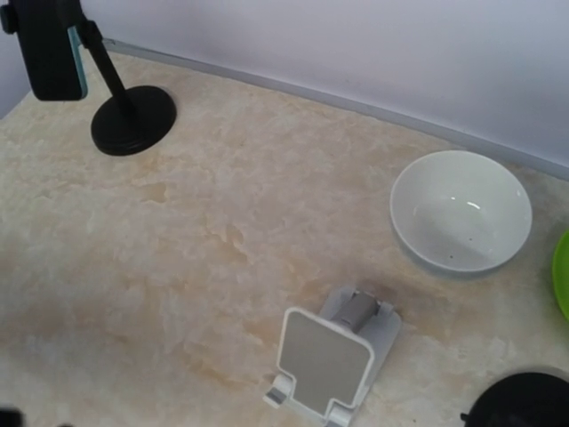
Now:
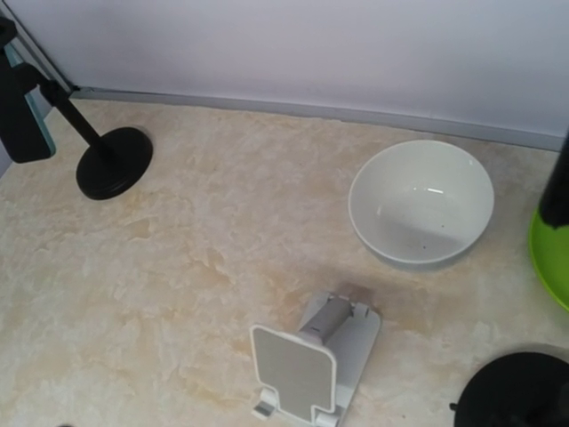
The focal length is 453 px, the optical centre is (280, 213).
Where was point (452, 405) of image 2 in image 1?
[462, 415]
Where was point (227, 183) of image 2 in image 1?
[253, 161]
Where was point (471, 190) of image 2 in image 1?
[507, 209]
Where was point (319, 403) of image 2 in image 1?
[340, 397]
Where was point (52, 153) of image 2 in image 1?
[84, 95]
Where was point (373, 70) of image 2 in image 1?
[420, 75]
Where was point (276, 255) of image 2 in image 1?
[299, 241]
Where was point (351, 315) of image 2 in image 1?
[375, 313]
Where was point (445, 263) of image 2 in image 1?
[479, 275]
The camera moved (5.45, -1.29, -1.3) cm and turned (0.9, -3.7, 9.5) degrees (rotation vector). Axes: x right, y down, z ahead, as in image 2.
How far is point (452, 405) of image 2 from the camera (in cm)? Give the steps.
In image 1: (462, 415)
Lens distortion: too large to triangulate
Estimated depth ≈ 32.3 cm
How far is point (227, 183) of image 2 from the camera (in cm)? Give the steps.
In image 1: (253, 161)
Lens distortion: small
With the camera's turn undone = (253, 161) rotated by (-0.9, 3.7, -9.5) degrees = (275, 171)
Shift in x = 275 - 227 = 48 px
Pixels from centre = 275 - 280 = -5 px
Depth = (focal length × move right - pixels from centre × move ahead) / shift = (453 × 5.45 - (-5) × (-1.3)) / 48 = (2468.85 - 6.5) / 48 = 2462.35 / 48 = 51.3 cm
